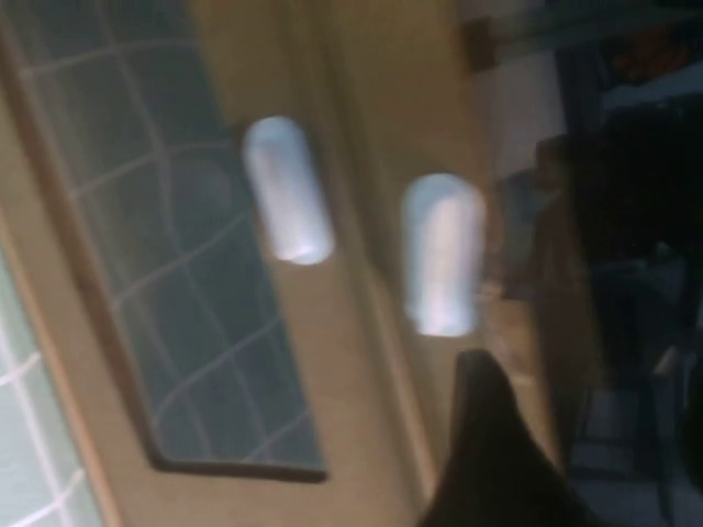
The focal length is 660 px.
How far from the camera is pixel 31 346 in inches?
9.37

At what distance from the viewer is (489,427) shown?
0.086 m

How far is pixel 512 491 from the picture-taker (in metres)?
0.071

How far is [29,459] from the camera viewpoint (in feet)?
0.774

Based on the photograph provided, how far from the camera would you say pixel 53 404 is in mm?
244

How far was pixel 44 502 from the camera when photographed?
23.9cm

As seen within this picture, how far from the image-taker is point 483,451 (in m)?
0.080

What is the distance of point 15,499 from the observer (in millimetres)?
230
